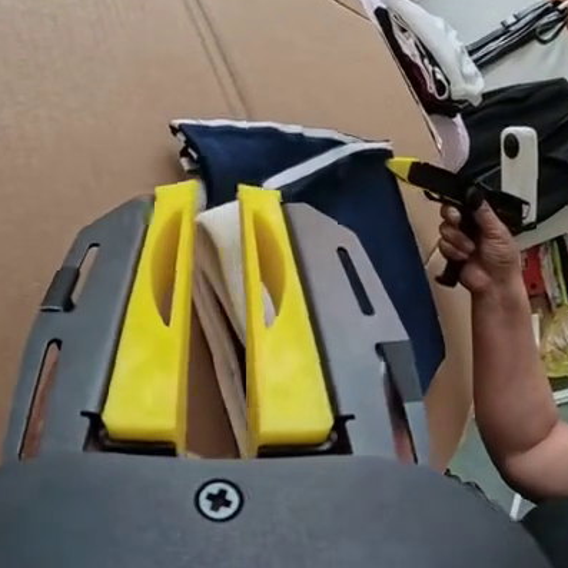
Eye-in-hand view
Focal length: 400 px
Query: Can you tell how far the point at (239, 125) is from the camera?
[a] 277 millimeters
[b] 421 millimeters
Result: a
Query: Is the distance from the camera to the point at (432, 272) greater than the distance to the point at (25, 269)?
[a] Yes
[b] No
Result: a
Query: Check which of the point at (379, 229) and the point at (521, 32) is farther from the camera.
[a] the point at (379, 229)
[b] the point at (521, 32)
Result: b
